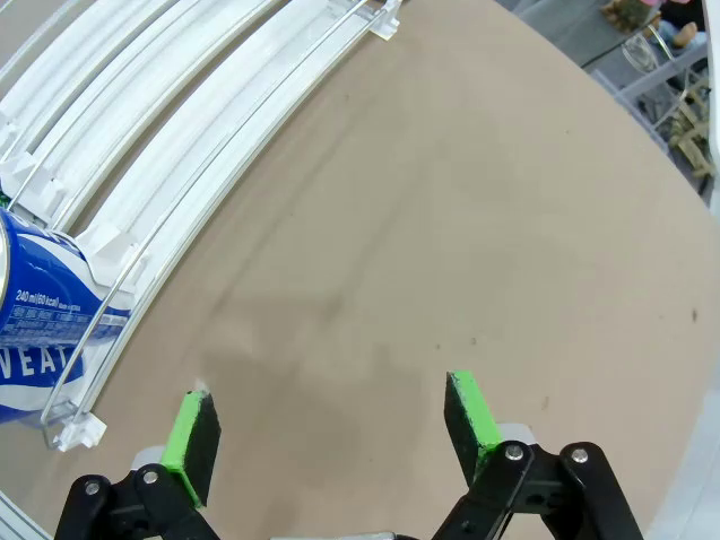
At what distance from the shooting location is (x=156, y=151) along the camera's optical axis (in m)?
0.237

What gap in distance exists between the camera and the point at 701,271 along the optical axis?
34.3 centimetres

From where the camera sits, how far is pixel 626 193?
0.326m

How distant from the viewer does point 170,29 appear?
0.252m

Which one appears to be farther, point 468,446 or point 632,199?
point 632,199

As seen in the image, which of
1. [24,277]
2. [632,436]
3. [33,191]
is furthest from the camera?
[632,436]

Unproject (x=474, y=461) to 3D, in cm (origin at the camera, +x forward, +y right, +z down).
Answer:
(10.5, 3.2, 5.4)

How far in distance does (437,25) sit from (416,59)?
5.1 centimetres

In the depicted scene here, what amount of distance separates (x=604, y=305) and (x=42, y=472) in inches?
17.63

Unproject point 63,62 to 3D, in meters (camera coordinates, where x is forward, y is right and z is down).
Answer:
(0.229, -0.230, -0.163)

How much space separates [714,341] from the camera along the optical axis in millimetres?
337

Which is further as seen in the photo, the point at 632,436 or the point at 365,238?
the point at 632,436

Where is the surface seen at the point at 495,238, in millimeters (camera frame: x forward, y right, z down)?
(285, 98, -23)

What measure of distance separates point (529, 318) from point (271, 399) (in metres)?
0.188

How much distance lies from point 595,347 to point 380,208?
0.206 meters

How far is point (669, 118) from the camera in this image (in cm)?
148.8

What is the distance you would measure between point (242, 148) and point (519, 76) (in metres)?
0.245

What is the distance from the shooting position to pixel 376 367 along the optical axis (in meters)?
0.254

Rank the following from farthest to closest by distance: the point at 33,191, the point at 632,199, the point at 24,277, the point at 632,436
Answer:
the point at 632,199 → the point at 632,436 → the point at 33,191 → the point at 24,277

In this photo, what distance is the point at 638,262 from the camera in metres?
0.317

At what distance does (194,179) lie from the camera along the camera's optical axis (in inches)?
9.45

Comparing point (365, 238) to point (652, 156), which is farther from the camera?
point (652, 156)

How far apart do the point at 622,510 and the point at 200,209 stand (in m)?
0.249
